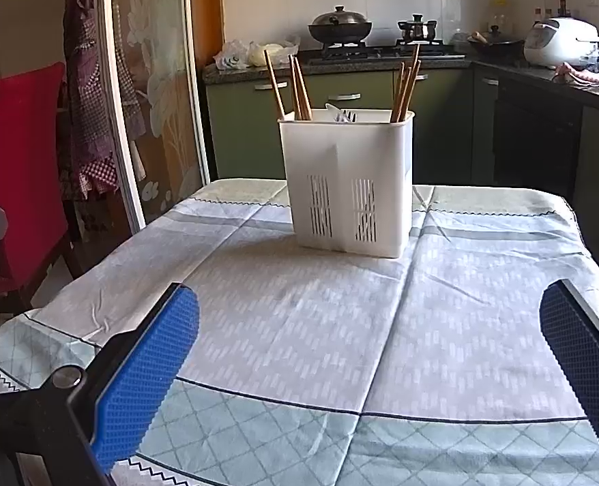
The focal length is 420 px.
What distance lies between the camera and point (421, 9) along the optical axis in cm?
205.5

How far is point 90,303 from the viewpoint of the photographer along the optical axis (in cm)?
44.2

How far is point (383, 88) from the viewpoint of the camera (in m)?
1.79

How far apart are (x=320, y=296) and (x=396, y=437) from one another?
18.3cm

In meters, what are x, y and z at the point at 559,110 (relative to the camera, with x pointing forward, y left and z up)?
(1.076, -0.801, 0.392)

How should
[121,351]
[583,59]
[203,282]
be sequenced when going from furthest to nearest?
[583,59] > [203,282] > [121,351]

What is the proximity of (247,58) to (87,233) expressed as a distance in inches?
50.61

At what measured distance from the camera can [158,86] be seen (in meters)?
1.33

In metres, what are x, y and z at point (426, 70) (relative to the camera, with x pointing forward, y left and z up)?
(1.735, -0.567, 0.780)

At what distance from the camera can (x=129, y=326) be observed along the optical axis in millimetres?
397

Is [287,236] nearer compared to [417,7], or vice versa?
[287,236]

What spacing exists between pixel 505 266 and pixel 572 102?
0.91 metres

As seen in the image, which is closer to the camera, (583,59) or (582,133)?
(582,133)

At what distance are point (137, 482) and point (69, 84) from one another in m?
1.32

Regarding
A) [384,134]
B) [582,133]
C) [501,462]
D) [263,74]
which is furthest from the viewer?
[263,74]

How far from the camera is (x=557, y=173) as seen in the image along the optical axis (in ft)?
3.79

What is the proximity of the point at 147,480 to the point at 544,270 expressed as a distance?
0.42m

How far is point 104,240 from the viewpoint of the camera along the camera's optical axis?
2.15 metres

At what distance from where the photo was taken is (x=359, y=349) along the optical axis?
0.35 m

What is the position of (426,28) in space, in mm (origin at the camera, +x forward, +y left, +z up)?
(1870, -632, 1084)

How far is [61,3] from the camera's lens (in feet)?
6.76

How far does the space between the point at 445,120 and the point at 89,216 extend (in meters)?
1.91

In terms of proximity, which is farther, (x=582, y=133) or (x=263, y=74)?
(x=263, y=74)
